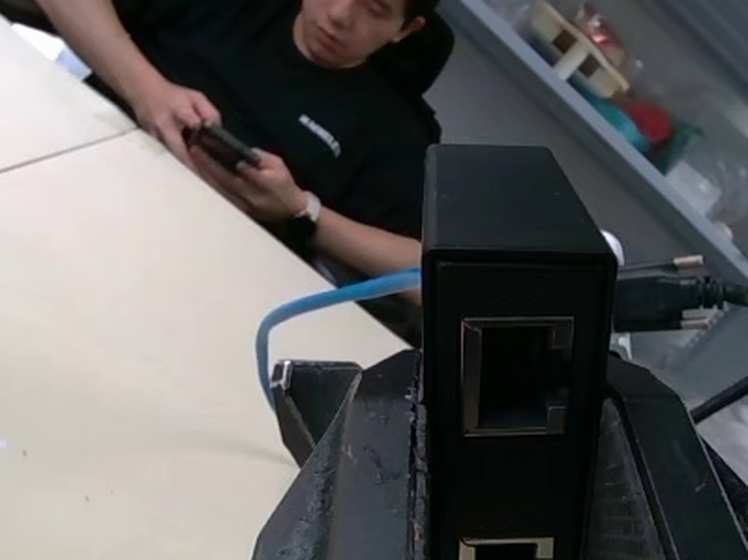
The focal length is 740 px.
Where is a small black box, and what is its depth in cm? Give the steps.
Position in the image: (520, 266)
Endpoints: (426, 404), (600, 404)
Size in the image = 600 - 426 = 174 px
Real size: about 1.9 cm
Depth = focal length * real size / size in the image = 740 * 1.9 / 174 = 8.1 cm
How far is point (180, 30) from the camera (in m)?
1.003
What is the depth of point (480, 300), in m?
0.077
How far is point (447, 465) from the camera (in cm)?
8.3
